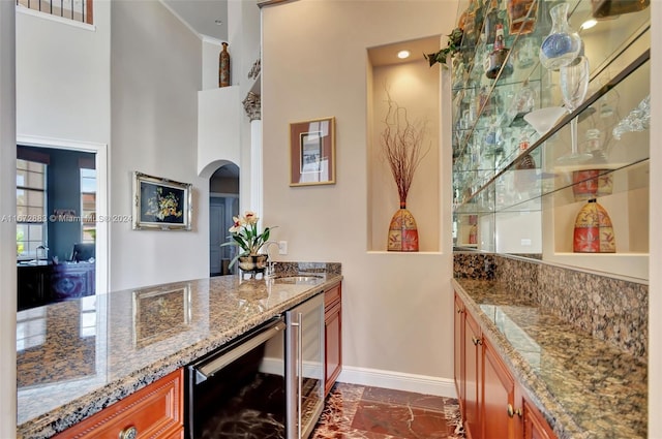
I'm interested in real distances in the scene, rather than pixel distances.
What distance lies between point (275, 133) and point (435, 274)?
72.2 inches

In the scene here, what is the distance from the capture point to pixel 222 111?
5.00 metres

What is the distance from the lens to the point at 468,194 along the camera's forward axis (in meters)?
2.31

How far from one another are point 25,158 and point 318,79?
13.2ft

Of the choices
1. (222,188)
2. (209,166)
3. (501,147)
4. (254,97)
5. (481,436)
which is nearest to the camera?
(481,436)

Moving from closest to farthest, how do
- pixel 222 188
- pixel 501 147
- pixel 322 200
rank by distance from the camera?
pixel 501 147, pixel 322 200, pixel 222 188

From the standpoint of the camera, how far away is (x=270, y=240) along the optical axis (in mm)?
2768

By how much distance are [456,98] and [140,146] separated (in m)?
4.13

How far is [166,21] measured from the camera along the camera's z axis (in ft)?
15.6

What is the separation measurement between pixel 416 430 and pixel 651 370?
186 cm

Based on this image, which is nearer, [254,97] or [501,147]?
[501,147]

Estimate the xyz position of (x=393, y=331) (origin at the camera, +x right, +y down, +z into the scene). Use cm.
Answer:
(50, 90, 246)

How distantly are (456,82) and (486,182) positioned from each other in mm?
896

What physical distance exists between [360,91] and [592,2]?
1.87 metres

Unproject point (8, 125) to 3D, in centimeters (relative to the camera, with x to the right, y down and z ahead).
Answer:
(-48, -14, 46)

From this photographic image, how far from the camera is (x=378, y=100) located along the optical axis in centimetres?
292

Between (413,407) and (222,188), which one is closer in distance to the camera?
(413,407)

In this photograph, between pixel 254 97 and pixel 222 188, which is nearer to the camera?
pixel 254 97

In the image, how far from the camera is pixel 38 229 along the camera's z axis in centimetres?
440

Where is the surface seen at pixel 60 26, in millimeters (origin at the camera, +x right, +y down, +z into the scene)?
(-3242, -2318, 3672)

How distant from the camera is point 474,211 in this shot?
242 centimetres

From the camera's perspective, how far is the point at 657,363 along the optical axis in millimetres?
431

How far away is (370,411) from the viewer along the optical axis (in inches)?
84.0
